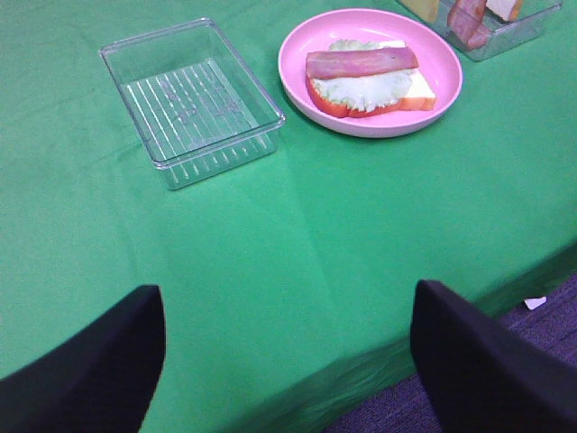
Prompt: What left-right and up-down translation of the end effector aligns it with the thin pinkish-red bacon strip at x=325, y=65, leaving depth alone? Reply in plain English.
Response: The move is 5.1 centimetres to the right and 3.2 centimetres up.

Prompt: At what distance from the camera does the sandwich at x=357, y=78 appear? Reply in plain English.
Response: It's 50.4 centimetres away.

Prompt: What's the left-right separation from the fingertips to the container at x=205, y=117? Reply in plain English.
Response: That's 8.6 centimetres to the left.

